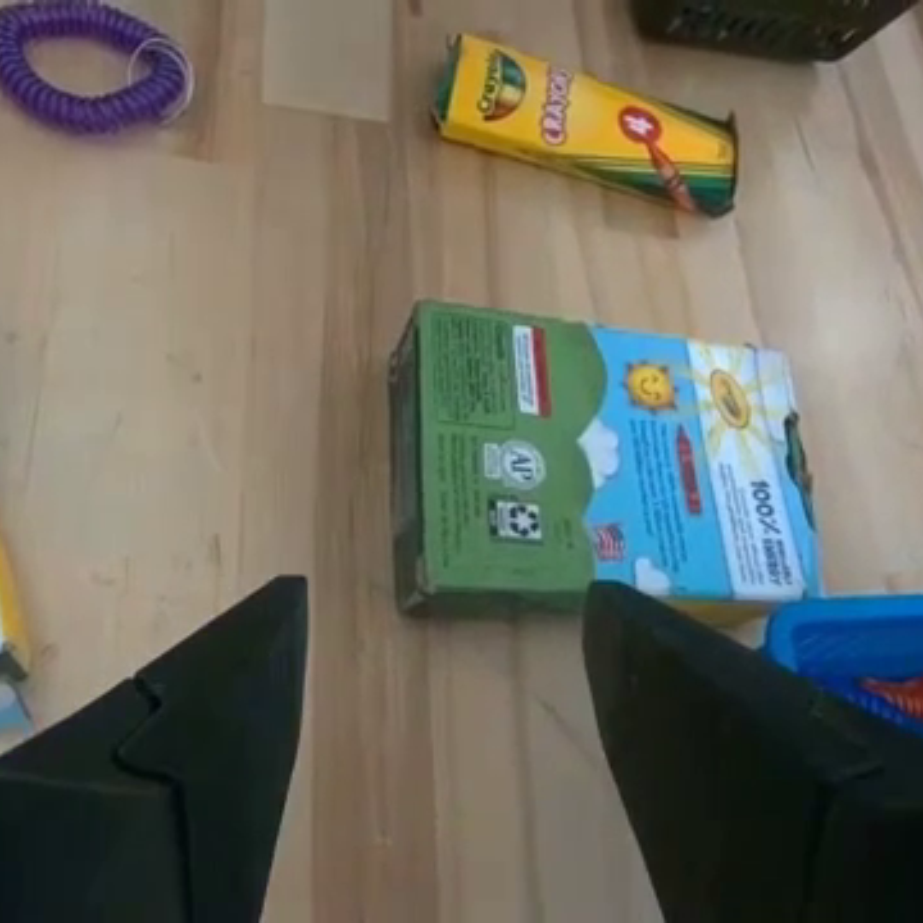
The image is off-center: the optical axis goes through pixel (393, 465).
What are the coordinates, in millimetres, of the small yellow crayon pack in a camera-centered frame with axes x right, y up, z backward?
(64, 108, -262)
